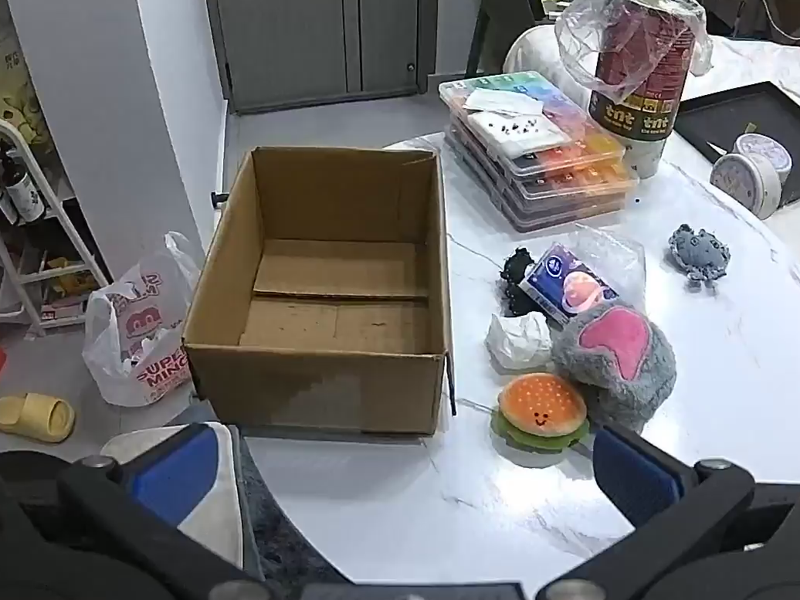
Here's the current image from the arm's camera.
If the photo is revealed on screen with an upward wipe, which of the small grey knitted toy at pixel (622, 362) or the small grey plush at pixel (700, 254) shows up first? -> the small grey knitted toy
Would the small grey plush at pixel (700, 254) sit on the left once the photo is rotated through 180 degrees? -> yes
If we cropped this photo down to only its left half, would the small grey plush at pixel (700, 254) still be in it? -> no
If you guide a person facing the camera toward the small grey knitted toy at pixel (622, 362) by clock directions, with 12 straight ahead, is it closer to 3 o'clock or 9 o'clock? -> 9 o'clock
